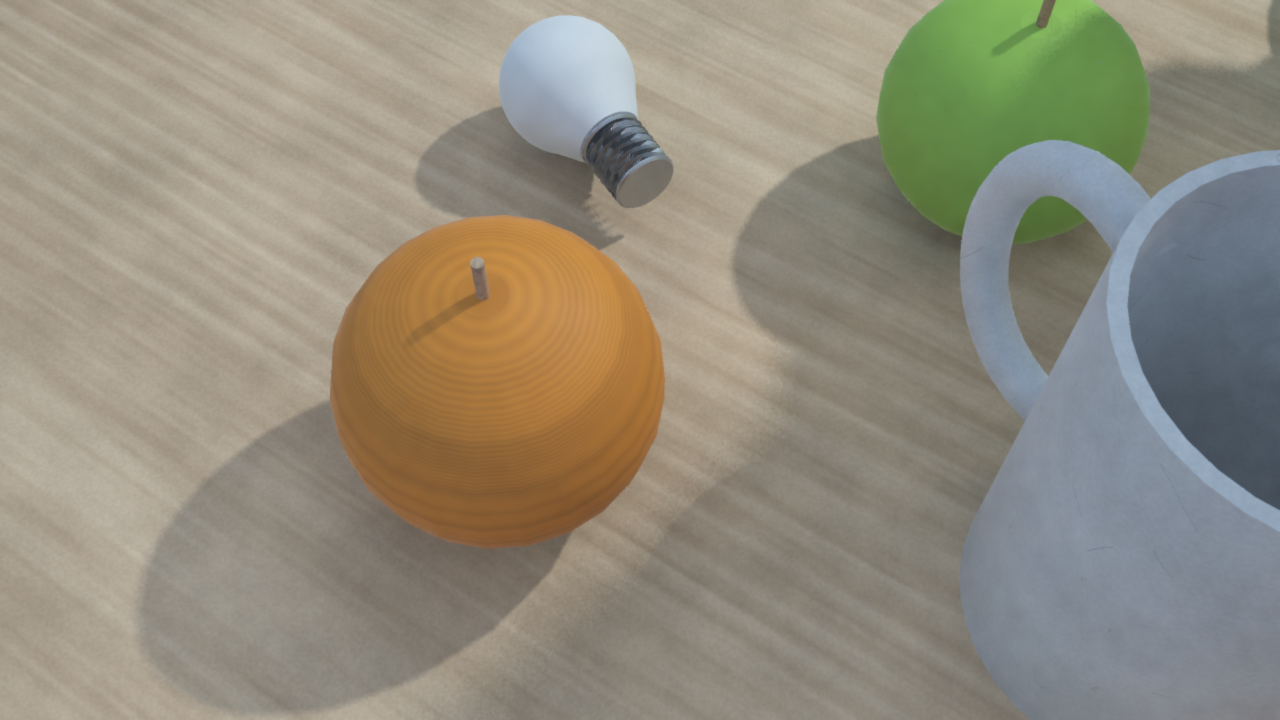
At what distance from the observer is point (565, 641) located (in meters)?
0.27

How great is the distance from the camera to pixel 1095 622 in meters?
0.22

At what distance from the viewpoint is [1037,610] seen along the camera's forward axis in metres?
0.23

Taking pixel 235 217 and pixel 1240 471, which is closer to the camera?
pixel 1240 471

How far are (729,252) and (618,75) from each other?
0.05 m

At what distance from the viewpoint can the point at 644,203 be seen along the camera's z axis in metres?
0.32

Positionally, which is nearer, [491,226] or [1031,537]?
[1031,537]

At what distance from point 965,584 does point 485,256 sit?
0.12 m

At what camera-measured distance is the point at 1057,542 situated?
21.6 cm

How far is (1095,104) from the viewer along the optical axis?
278 millimetres

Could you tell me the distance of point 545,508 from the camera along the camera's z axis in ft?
0.80

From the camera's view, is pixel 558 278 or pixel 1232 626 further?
pixel 558 278

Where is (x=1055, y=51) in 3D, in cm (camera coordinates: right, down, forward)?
(9.0, -6.7, 27.9)

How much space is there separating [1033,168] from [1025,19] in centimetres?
6.9

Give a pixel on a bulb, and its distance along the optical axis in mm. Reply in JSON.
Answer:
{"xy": [583, 105], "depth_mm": 310}

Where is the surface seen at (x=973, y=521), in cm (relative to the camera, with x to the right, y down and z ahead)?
(7.2, 3.5, 27.9)

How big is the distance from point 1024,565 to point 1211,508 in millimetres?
60

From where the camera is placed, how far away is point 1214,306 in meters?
0.24
